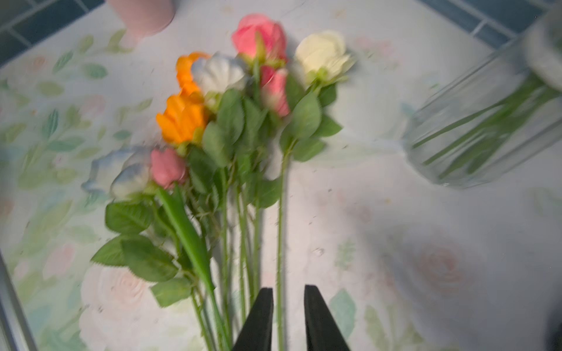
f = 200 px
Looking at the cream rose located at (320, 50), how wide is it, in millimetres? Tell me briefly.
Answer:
My estimate is 62 mm.
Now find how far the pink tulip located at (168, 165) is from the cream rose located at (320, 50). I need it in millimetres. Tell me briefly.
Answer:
It comes to 233 mm.
